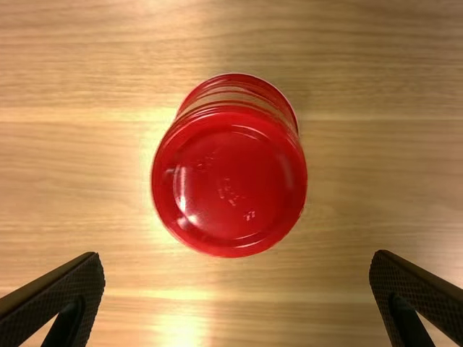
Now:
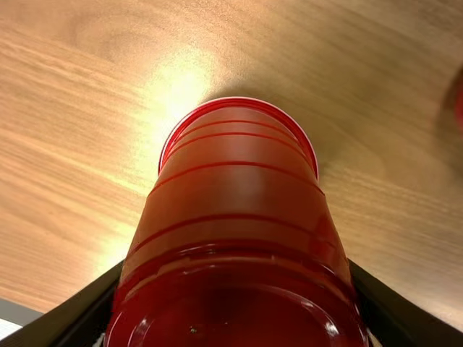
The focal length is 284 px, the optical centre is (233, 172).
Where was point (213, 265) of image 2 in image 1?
moved
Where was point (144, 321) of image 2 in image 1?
moved
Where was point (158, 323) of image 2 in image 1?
moved
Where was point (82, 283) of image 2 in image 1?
on the gripper
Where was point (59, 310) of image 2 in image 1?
on the gripper
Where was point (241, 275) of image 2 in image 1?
moved
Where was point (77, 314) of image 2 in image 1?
on the gripper
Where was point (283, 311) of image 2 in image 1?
moved
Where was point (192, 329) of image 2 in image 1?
moved
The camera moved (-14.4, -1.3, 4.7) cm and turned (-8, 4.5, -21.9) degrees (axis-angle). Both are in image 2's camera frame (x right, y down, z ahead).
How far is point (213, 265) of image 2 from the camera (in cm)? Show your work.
In image 1: it moved, so can't triangulate
Depth by eye ≈ 6.4 cm
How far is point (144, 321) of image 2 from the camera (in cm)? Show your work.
In image 1: it moved, so can't triangulate
Depth by eye ≈ 6.8 cm
